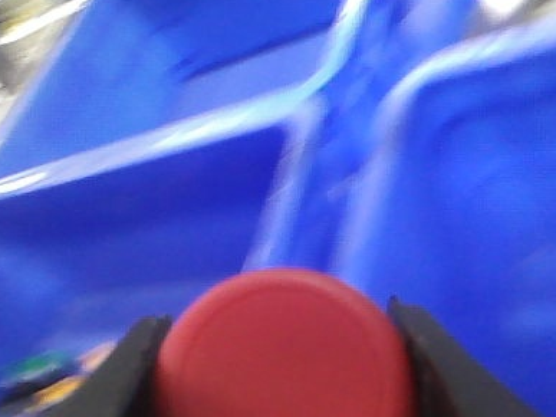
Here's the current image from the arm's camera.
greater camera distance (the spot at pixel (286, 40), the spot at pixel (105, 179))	The spot at pixel (286, 40).
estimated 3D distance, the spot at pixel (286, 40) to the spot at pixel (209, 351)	29.2 in.
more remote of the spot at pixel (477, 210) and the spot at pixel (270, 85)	The spot at pixel (270, 85).
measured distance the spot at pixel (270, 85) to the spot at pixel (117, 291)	10.9 in.
